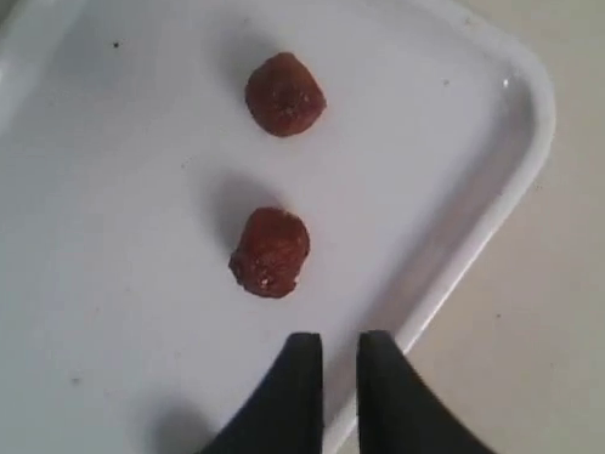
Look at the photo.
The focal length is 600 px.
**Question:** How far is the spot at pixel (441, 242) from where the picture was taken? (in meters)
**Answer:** 0.199 meters

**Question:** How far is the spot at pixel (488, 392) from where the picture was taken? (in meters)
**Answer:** 0.196 meters

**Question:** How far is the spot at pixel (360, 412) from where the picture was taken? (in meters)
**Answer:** 0.117 meters

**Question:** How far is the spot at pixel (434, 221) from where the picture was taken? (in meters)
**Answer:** 0.200 meters

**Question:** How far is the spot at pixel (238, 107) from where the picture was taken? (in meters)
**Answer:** 0.217 meters

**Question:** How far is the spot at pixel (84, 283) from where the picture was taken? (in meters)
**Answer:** 0.230 meters

